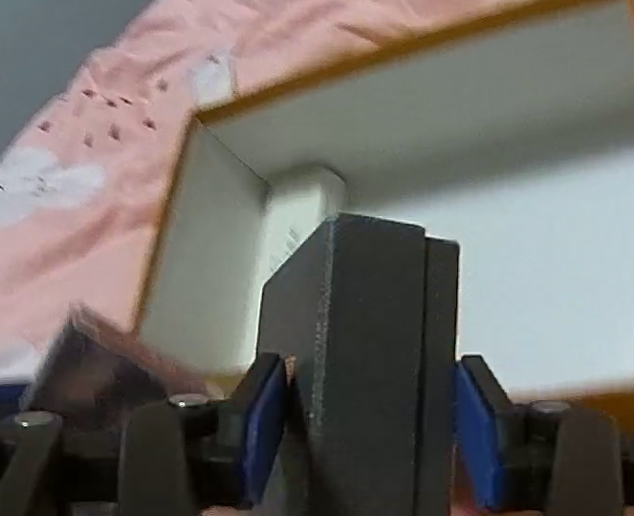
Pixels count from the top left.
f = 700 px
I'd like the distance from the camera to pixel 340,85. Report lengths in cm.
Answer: 43.4 cm
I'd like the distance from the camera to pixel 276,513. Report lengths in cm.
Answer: 13.0 cm
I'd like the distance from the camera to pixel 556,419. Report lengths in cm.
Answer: 9.3 cm
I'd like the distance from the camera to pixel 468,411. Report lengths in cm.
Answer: 11.4 cm
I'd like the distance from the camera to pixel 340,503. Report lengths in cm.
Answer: 11.9 cm
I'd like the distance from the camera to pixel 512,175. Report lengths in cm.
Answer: 44.6 cm
